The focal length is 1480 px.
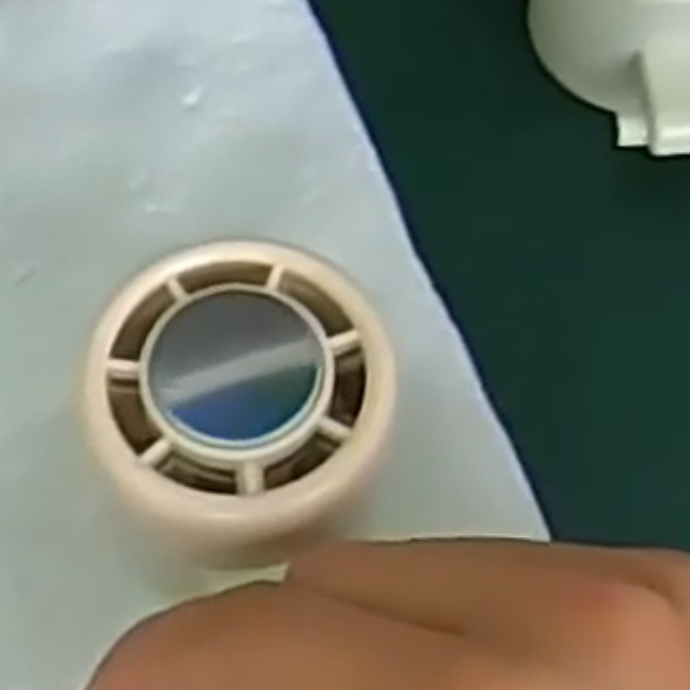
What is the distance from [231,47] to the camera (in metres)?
0.344

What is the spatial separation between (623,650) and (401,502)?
0.092m

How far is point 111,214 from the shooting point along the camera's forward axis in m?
0.331

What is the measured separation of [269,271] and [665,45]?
0.112 meters

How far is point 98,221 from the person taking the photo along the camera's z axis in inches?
13.01

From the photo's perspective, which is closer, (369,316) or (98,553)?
(369,316)

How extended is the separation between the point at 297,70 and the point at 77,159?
0.055 metres

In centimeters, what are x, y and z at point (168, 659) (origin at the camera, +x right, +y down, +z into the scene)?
(-2.8, 4.9, 23.6)

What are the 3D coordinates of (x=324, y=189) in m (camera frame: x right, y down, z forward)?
(-0.005, -0.035, 0.330)

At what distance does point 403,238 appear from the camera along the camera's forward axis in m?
0.326

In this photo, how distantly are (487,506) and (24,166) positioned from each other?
13.1 cm

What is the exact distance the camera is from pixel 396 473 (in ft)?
0.980

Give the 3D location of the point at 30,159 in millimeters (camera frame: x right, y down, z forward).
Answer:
(-72, -42, 338)

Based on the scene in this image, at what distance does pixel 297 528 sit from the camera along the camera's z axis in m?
0.248

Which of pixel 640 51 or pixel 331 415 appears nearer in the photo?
pixel 331 415

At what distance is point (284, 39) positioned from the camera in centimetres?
34.5

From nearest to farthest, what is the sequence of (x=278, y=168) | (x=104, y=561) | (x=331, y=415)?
(x=331, y=415), (x=104, y=561), (x=278, y=168)

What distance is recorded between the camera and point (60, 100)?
1.126ft

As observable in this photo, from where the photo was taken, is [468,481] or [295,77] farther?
[295,77]

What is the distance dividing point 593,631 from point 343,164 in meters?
0.153

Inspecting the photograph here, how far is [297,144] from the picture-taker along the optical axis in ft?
1.097

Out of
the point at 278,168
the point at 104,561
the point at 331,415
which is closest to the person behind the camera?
the point at 331,415

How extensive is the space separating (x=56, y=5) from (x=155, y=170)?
0.174ft
